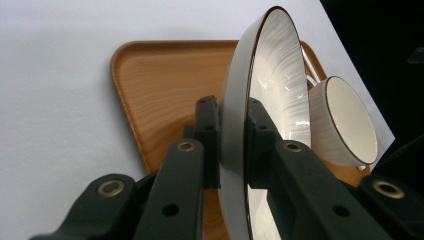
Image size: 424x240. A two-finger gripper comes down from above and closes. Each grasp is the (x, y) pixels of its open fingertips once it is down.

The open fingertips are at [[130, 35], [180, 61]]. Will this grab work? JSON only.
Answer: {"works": false, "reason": "slips"}

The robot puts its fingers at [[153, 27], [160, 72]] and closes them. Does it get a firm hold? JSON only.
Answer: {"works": true}

